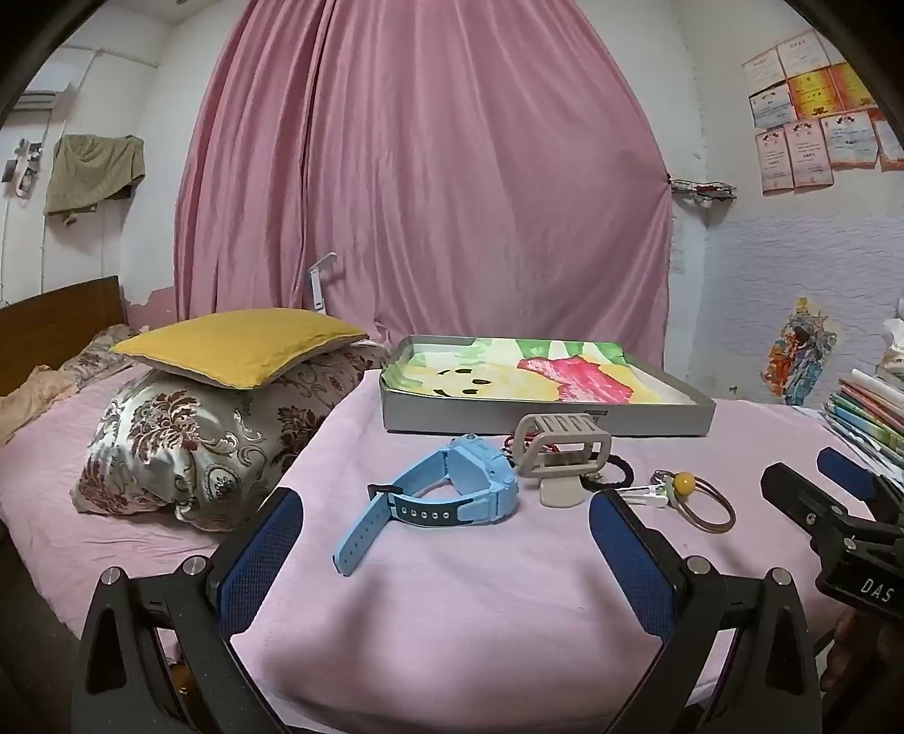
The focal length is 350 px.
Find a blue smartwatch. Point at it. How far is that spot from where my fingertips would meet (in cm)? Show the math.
Where the fingertips would meet: at (445, 484), depth ≈ 13.1 cm
Blue smartwatch: at (481, 475), depth ≈ 18.5 cm
Ahead = object depth - fingertip depth = 18.5 - 13.1 = 5.4 cm
Right of the fingertips ≈ 1.9 cm
Down from the fingertips ≈ 1.0 cm
Total distance = √(ahead² + right² + down²) = √(5.4² + 1.9² + 1.0²) = 5.8 cm
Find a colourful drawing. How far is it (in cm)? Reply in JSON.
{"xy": [544, 370], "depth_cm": 47.3}
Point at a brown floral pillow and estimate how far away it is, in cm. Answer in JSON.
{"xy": [202, 449], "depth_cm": 41.5}
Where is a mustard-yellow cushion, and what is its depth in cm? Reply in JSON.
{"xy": [240, 350], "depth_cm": 49.3}
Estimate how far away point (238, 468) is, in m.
0.451
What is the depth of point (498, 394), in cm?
37.7
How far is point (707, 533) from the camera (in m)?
0.169
